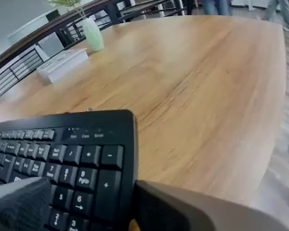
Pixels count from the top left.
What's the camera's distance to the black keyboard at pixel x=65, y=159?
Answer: Approx. 95 millimeters
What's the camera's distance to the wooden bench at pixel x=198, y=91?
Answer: Approx. 198 millimeters
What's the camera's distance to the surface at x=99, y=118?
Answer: Approx. 118 millimeters
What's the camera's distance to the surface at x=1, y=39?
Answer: Approx. 2685 millimeters
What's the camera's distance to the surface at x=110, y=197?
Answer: Approx. 86 millimeters
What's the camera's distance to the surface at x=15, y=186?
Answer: Approx. 46 millimeters
